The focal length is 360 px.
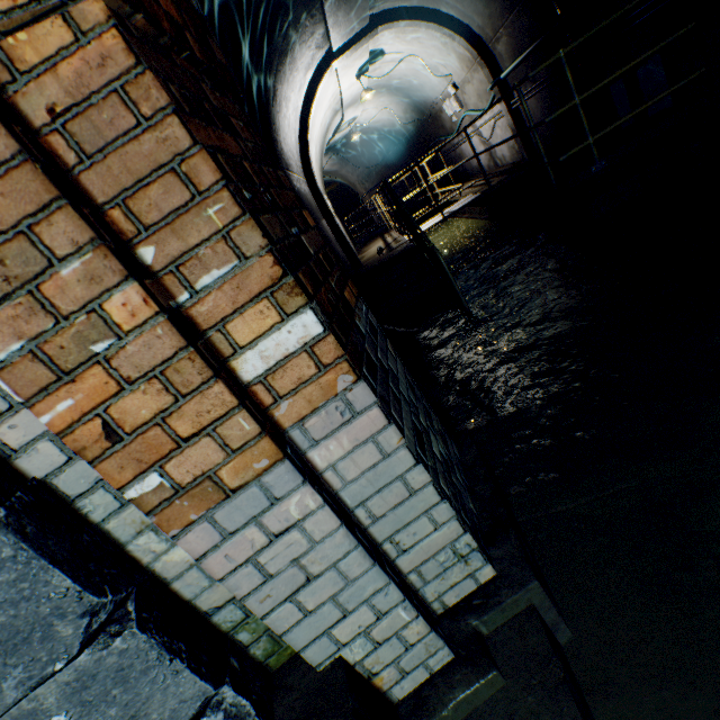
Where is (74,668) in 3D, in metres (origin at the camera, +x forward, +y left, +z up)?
(0.85, 0.68, -0.73)

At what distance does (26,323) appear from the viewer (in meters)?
0.76

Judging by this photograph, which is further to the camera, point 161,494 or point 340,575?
point 340,575

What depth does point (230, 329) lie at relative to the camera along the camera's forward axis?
1004mm

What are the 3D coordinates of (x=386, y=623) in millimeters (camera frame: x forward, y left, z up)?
(1175, -86, -861)

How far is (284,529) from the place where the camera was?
1010 mm

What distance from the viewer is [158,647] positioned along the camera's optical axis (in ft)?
2.98

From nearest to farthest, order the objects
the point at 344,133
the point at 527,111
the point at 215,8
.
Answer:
1. the point at 215,8
2. the point at 527,111
3. the point at 344,133

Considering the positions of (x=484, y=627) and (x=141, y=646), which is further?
(x=484, y=627)

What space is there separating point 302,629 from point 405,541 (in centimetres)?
43

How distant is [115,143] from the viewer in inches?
33.4

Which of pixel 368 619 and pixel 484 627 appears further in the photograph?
pixel 484 627

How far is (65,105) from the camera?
0.81 meters

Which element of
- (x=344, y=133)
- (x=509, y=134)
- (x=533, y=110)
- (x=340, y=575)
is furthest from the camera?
(x=344, y=133)

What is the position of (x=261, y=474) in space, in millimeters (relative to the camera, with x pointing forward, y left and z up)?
(958, 262, -304)

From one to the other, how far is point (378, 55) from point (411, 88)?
102 inches

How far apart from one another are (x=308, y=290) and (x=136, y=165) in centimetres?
52

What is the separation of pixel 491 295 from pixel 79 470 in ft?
17.6

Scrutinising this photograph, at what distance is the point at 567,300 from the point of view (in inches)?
159

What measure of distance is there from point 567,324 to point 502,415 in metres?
1.51

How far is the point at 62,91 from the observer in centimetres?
81

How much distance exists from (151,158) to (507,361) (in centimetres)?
328

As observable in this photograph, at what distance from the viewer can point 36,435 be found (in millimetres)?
909
